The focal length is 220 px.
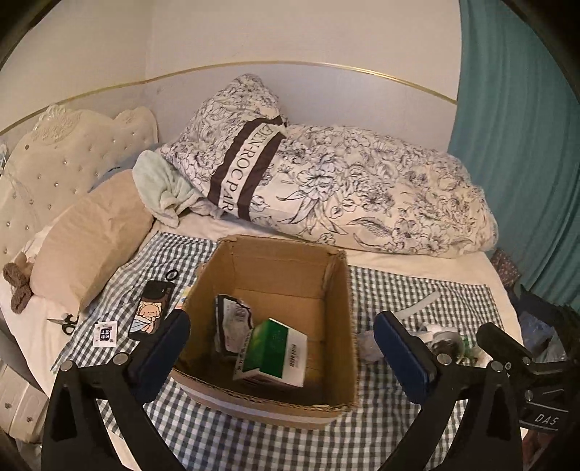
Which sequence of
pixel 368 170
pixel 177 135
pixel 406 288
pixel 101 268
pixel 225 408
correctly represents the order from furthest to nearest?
pixel 177 135 → pixel 368 170 → pixel 406 288 → pixel 101 268 → pixel 225 408

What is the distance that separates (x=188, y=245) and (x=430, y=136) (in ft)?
4.328

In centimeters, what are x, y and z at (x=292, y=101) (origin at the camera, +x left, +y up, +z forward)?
(-6.1, 81.9, 105.5)

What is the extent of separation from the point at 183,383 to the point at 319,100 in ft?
4.267

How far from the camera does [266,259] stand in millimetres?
429

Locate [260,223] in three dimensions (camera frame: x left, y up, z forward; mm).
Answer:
(57, 69, 618)

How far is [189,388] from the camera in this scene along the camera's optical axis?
8.56 inches

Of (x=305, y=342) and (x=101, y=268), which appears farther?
(x=101, y=268)

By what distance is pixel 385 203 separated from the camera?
1.897 ft

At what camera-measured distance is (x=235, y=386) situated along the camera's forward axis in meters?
0.323

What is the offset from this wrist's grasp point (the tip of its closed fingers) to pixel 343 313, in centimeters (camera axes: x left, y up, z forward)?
(-9.3, -6.3, 18.8)

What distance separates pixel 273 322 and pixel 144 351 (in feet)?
0.864

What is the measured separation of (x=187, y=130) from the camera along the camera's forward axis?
3.060ft

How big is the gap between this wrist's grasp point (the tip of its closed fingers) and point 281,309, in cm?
33.9

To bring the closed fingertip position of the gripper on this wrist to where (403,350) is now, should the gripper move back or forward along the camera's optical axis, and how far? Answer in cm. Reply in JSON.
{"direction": "back", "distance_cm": 5.6}

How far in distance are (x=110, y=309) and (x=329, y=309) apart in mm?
491

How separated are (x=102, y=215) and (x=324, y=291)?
666 millimetres

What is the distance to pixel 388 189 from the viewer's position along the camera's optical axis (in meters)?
0.604

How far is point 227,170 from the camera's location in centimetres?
56.8

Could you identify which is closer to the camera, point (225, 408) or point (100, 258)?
point (225, 408)

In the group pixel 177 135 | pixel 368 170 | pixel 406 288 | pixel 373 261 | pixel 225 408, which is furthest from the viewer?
pixel 177 135

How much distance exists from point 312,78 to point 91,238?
1.230 meters

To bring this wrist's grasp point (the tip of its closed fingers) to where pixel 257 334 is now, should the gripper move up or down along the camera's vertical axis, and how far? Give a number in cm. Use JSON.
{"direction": "down", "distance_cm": 9.3}

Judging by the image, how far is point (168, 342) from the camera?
8.0cm

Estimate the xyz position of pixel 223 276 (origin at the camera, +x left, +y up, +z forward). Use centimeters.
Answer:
(11.1, -5.4, 41.4)

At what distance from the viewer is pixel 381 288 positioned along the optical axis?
51.5 centimetres

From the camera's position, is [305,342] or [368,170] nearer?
[305,342]
